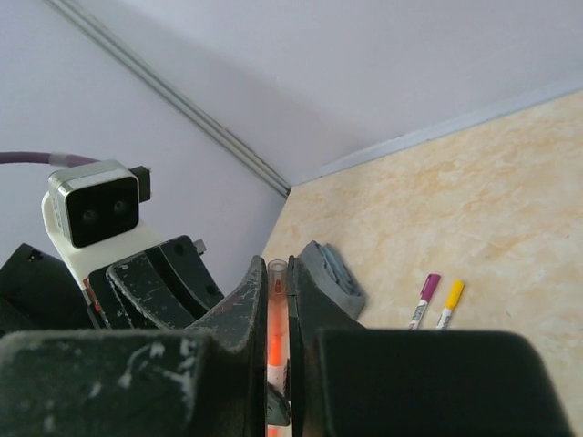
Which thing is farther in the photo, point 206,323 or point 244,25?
point 244,25

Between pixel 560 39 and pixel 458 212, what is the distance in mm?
270

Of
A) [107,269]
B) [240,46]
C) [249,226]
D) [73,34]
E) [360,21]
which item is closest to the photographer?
[107,269]

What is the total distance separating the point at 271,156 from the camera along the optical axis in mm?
968

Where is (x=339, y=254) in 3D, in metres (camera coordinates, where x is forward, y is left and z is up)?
(0.674, -0.090, -0.062)

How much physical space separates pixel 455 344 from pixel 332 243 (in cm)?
67.9

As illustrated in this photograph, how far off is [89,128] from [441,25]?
695 mm

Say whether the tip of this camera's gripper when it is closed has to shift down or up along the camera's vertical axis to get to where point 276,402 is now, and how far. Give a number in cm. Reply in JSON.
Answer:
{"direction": "down", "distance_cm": 6.2}

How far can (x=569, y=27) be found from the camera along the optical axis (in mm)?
473

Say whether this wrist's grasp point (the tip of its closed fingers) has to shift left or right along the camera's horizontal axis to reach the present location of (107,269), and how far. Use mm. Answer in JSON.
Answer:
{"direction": "left", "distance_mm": 99}

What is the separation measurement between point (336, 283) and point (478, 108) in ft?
1.285

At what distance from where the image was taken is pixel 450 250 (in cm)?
50.2

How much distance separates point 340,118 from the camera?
0.762 metres

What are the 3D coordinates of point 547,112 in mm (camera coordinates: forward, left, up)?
(518, -377, 160)

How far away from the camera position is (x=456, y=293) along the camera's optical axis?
44.8 cm

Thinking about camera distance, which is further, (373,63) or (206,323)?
(373,63)

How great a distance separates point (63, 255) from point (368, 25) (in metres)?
0.558

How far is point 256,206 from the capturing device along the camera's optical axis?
3.237 ft

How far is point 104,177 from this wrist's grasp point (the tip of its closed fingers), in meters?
0.122

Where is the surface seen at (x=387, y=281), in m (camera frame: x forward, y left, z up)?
(0.552, -0.149, -0.093)

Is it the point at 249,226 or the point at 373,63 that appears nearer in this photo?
the point at 373,63

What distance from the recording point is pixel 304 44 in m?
0.640

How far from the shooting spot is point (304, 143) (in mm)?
871

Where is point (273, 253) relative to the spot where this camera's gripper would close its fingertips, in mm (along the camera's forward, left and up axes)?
(704, 38, -56)

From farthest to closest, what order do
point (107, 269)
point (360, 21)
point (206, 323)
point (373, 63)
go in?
1. point (373, 63)
2. point (360, 21)
3. point (107, 269)
4. point (206, 323)

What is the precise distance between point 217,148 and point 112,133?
253mm

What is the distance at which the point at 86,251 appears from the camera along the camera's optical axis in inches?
8.13
